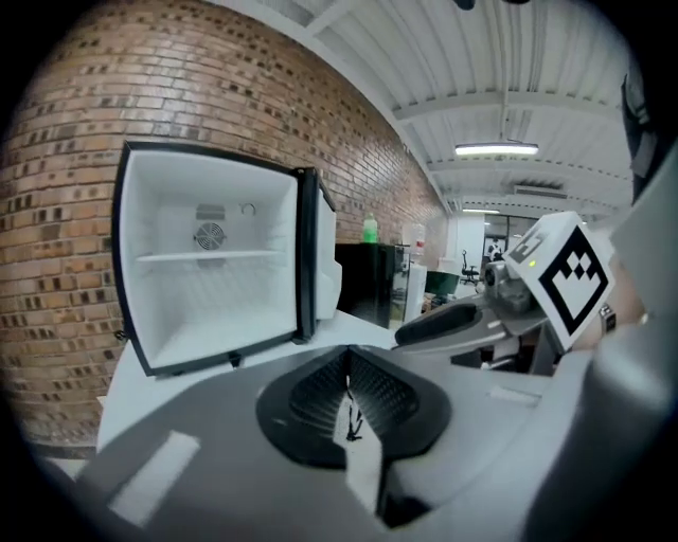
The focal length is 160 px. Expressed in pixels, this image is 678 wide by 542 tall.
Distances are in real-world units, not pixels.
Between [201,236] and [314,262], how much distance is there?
354 mm

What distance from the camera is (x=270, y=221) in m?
0.469

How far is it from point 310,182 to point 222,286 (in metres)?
0.425

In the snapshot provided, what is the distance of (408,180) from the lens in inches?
75.36

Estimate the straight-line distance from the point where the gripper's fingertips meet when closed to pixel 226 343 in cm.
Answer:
38.6

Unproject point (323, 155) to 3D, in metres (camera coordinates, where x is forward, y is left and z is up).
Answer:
(0.871, 0.124, 0.713)

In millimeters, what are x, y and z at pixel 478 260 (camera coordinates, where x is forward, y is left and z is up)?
(4255, -4337, 260)

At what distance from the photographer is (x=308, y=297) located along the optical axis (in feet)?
1.344

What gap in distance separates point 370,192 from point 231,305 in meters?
1.289

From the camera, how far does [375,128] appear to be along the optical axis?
122.2cm

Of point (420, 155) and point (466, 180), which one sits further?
point (466, 180)

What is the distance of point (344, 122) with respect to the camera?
939 millimetres

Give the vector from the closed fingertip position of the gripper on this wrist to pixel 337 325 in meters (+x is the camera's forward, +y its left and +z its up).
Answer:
(0.461, 0.030, -0.156)

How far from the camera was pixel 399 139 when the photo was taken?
1.621 metres

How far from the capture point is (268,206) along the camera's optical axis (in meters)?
0.474

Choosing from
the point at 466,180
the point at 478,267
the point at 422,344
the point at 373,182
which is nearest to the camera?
the point at 422,344

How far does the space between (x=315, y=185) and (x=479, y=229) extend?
603.1cm

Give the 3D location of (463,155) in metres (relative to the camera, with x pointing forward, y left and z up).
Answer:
(2.208, -2.262, 2.157)

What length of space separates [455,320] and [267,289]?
21.36 inches

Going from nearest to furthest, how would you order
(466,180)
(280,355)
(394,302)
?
(280,355), (394,302), (466,180)

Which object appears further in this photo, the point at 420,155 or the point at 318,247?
the point at 420,155

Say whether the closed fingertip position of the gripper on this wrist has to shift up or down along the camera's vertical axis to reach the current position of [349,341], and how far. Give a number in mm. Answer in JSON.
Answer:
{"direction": "down", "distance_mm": 176}

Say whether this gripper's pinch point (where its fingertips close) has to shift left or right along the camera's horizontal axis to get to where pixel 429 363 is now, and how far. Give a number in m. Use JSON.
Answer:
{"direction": "right", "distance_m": 0.038}

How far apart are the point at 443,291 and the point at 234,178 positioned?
304.5 centimetres

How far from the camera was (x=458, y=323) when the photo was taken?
15.0 cm

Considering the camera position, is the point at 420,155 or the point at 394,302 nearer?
the point at 394,302

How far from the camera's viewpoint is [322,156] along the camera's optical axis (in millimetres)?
866
